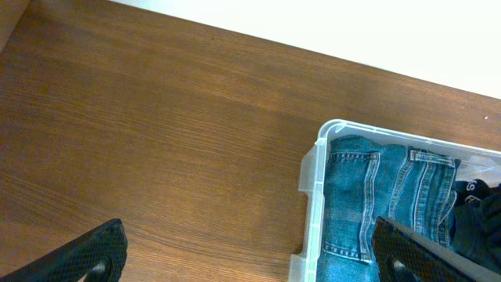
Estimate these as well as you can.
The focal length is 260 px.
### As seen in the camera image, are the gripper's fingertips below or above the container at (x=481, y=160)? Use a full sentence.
The gripper's fingertips appear below the container at (x=481, y=160) in the camera image.

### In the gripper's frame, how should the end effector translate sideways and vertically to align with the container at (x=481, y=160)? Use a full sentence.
It's 329 mm to the right and 110 mm down in the gripper's frame.

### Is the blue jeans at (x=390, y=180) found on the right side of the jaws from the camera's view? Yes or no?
yes

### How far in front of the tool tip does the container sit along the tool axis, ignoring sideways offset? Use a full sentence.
Counting only the direction the gripper points, the container is ahead of the jaw tips by 242 mm.

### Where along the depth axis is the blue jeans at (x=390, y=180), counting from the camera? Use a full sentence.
The blue jeans at (x=390, y=180) lie at roughly 341 mm from the camera.

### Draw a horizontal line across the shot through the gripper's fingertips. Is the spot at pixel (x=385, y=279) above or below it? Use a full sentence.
The spot at pixel (x=385, y=279) appears below the gripper's fingertips in the shot.

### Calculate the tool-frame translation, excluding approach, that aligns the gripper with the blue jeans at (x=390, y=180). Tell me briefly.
It's 188 mm to the right and 125 mm down.

